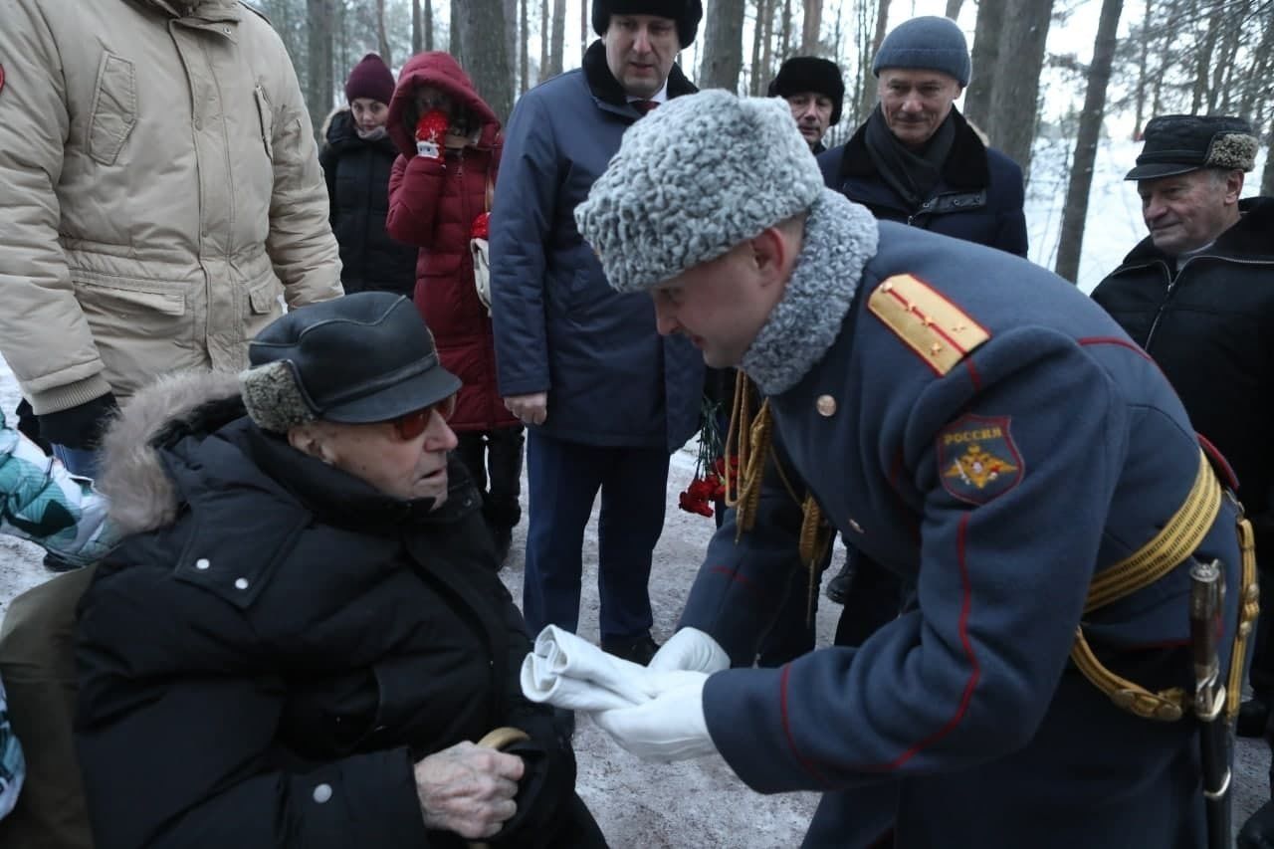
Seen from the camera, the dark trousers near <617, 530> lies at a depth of 318 cm.
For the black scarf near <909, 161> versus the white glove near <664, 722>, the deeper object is the black scarf.
